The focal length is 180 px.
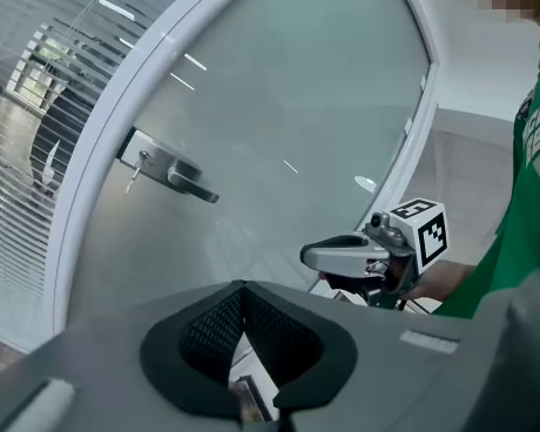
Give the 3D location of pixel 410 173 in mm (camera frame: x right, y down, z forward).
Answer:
(742, -204, 807)

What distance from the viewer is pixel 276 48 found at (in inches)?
12.53

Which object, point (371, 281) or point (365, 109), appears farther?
point (365, 109)

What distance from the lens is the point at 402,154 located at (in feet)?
2.474

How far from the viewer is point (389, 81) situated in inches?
21.69

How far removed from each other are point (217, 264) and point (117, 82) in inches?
20.19

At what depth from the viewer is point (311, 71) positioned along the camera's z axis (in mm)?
387

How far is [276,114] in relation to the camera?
0.400 meters

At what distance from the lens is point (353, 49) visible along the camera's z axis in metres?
0.413

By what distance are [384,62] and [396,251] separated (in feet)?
2.526

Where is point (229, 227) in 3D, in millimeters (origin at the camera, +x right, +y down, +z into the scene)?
(-111, 32, 480)

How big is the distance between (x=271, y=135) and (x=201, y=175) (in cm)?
20.2

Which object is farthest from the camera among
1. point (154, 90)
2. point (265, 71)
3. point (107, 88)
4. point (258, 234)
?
point (258, 234)

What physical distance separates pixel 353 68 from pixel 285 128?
1.125ft

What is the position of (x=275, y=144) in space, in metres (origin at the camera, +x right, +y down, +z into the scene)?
(0.017, -0.183, 0.437)

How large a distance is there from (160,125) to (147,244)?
293 mm

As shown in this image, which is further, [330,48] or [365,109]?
[365,109]

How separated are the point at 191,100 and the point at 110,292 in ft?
1.890

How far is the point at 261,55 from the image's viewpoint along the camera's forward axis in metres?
0.313

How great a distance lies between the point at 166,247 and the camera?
1.356 feet

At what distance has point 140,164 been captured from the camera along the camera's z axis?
290 millimetres

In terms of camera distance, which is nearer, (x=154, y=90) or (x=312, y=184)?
(x=154, y=90)

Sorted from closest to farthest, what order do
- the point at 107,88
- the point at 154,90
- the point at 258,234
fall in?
the point at 107,88 < the point at 154,90 < the point at 258,234
